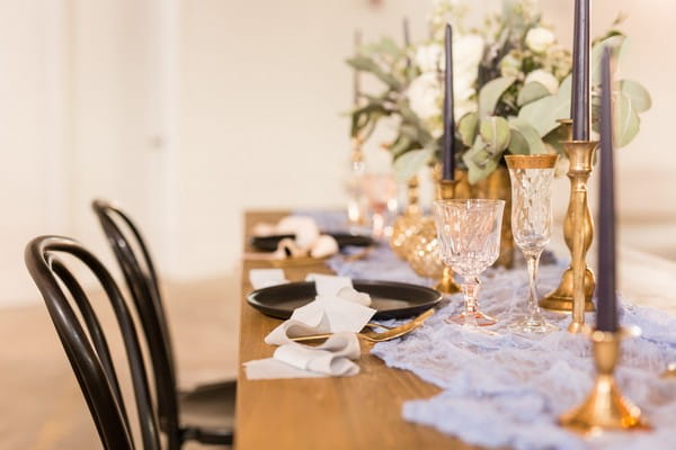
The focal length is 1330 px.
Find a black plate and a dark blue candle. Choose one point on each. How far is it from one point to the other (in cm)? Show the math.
Black plate: at (375, 289), depth ~ 186.3 cm
Dark blue candle: at (607, 209), depth ~ 121.0 cm
Gap across the image ~ 21.9 cm
Depth gap = 186.3 - 121.0 = 65.3 cm
Straight-line distance = sqrt(gap across the image**2 + depth gap**2) = sqrt(21.9**2 + 65.3**2) = 68.9 cm
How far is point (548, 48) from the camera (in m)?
1.964
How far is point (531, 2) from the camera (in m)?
2.088
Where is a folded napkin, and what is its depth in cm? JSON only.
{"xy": [318, 321], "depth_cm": 157.4}
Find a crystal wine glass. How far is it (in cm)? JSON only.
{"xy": [532, 224], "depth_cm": 164.8}
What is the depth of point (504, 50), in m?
2.075
